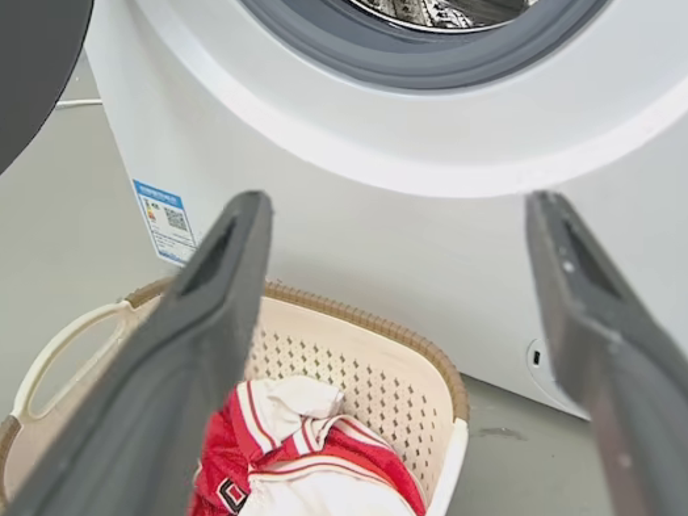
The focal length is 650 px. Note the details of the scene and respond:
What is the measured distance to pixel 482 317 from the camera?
1.822 ft

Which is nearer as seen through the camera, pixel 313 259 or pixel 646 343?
pixel 646 343

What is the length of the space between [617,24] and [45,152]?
94.6 centimetres

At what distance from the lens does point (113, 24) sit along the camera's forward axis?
1.823 ft

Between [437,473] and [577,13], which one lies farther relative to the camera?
[437,473]

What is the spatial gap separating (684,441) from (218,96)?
1.717ft

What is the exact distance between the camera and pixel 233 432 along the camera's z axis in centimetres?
58.2

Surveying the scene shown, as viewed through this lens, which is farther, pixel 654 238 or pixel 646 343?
pixel 654 238

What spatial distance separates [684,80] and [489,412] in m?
0.376

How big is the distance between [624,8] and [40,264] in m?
0.766

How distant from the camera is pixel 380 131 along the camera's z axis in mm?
500

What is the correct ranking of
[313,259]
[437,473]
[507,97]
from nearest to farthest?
[507,97], [437,473], [313,259]

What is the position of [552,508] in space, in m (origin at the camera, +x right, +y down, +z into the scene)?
(0.174, 0.209, 0.560)

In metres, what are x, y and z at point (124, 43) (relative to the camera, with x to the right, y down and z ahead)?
(-0.194, -0.189, 0.565)

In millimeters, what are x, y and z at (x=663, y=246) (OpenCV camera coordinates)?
(212, -8, 419)

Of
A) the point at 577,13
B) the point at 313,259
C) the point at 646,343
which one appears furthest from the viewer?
the point at 313,259

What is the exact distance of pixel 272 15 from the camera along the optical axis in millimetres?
488

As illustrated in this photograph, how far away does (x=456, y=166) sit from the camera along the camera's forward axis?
47.9 centimetres

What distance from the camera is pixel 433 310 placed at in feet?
1.907

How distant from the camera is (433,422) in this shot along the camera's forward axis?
20.68 inches

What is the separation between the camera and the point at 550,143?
42.7 centimetres

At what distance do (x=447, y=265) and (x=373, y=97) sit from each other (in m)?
0.152

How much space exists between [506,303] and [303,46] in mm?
262
